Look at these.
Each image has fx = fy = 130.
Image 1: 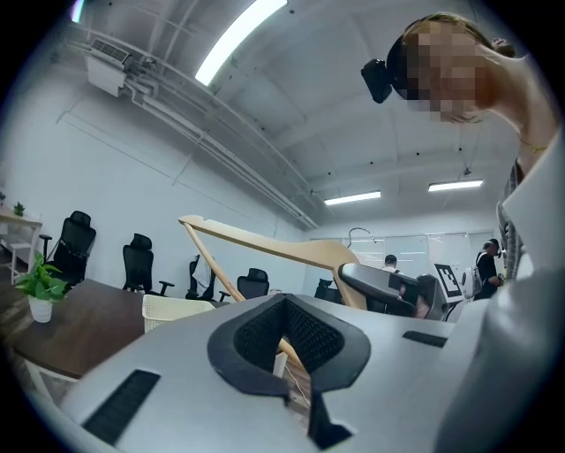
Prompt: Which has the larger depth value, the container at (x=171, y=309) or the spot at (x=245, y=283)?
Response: the spot at (x=245, y=283)

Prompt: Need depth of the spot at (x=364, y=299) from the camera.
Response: 0.14m

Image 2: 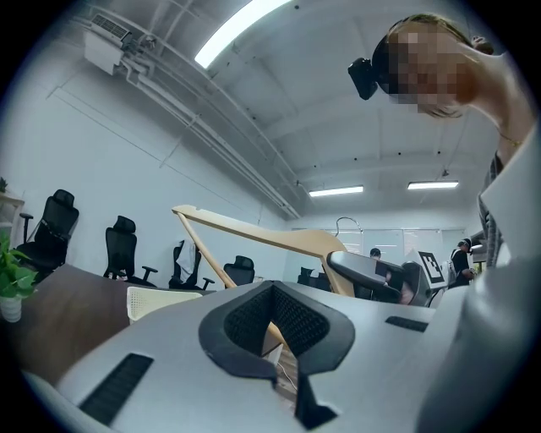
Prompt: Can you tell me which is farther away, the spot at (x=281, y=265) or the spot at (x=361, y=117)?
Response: the spot at (x=281, y=265)

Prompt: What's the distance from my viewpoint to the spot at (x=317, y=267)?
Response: 3.36m

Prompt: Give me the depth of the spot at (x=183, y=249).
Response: 1.73m

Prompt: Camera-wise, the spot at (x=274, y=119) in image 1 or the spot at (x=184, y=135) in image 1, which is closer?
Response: the spot at (x=184, y=135) in image 1

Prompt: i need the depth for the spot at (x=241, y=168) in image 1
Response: 2.24m

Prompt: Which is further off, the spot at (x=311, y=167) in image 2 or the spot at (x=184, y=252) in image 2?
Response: the spot at (x=311, y=167) in image 2

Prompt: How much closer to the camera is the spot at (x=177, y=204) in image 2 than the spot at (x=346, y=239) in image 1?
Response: 1.72m

